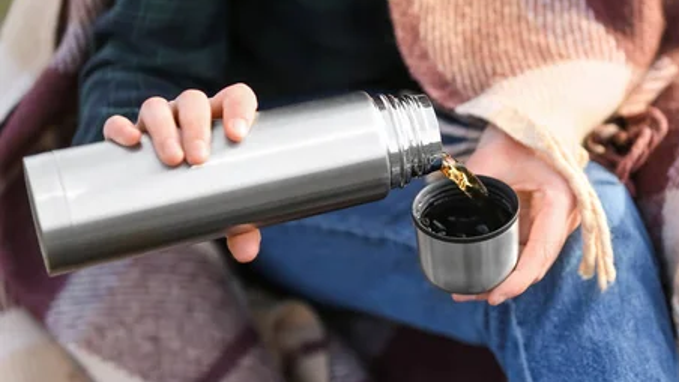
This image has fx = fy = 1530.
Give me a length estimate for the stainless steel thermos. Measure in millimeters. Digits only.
230

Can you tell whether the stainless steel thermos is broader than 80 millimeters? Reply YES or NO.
NO

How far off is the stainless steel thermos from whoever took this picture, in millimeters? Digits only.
851

